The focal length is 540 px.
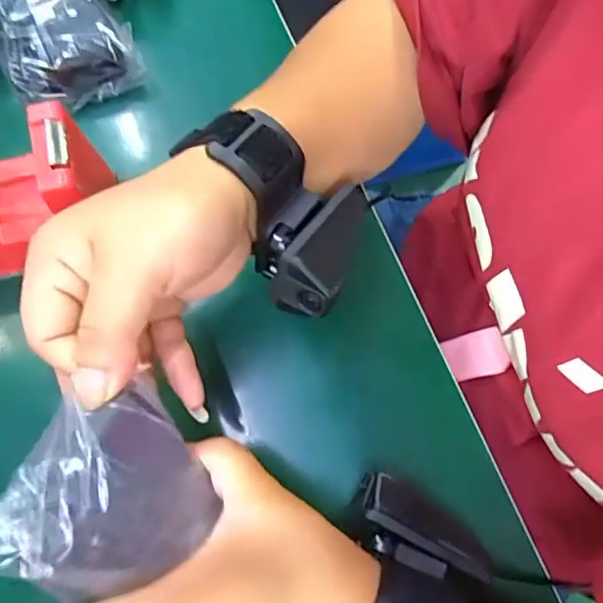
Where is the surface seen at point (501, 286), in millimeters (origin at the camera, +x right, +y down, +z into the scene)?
(102, -7, 265)

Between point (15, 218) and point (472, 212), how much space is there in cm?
23.8

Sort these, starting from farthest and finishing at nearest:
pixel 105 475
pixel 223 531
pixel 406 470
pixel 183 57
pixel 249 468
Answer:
1. pixel 183 57
2. pixel 406 470
3. pixel 249 468
4. pixel 223 531
5. pixel 105 475

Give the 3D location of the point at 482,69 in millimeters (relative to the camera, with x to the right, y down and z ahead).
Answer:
(92, -115, 265)

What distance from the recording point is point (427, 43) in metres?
0.275

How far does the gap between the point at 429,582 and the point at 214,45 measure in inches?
16.25

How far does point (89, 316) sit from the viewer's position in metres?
0.194

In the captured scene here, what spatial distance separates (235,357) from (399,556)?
0.147 metres

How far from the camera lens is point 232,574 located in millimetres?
191

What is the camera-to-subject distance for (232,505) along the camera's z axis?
212mm

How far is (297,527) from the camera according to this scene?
0.690 feet

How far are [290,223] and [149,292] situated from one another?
0.072 metres

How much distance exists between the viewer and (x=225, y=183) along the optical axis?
0.213 m

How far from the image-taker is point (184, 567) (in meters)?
0.190

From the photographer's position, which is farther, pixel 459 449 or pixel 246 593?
pixel 459 449

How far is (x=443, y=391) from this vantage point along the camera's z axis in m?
0.317

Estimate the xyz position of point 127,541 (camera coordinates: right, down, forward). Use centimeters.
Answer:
(-5.6, 8.0, 18.4)

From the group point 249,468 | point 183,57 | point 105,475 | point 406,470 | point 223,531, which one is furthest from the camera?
point 183,57

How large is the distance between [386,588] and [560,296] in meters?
0.139

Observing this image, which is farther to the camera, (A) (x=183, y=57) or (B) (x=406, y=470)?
(A) (x=183, y=57)

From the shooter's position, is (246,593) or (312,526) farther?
(312,526)

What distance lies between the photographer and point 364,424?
31.6 cm

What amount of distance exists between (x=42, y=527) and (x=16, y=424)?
234mm
